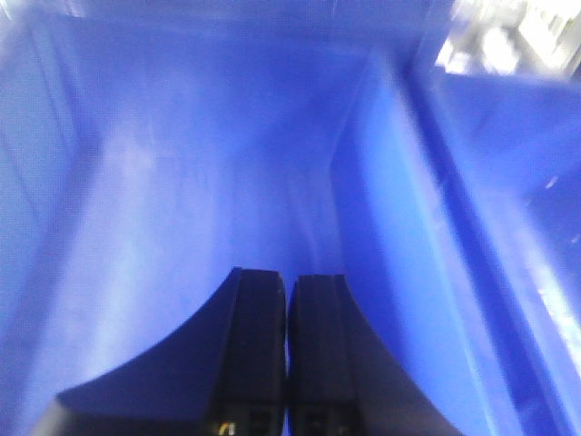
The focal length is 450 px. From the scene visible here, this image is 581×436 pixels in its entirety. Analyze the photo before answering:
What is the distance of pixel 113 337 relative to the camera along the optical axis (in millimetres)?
383

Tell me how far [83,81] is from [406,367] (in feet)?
1.36

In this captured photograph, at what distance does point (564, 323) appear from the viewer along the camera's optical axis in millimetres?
493

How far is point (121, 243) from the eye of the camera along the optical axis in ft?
1.46

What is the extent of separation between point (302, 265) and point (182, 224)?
13.3cm

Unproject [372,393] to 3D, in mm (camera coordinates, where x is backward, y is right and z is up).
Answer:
(-71, 15, -31)

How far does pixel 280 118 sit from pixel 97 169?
0.704ft

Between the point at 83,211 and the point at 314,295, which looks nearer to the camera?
the point at 314,295

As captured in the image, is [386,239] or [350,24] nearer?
[386,239]

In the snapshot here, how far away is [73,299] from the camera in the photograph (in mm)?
399

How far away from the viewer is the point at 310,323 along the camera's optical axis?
9.3 cm

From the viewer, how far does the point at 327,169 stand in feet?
1.86

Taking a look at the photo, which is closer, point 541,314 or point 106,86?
point 541,314

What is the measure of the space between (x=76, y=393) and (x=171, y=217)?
423 mm

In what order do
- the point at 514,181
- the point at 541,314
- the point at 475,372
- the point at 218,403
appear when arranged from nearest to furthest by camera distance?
the point at 218,403 < the point at 475,372 < the point at 541,314 < the point at 514,181

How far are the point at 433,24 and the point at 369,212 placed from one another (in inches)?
8.76

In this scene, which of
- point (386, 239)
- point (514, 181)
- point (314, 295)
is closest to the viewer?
point (314, 295)

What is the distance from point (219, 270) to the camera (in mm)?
446

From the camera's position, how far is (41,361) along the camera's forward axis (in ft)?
1.18

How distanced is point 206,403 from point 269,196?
1.510ft

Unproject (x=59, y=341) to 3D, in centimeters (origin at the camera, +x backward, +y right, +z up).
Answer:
(-37.4, -18.2, -11.9)

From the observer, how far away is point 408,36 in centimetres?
48.1

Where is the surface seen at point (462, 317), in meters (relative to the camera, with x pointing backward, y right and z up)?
(-0.268, 0.109, -0.071)
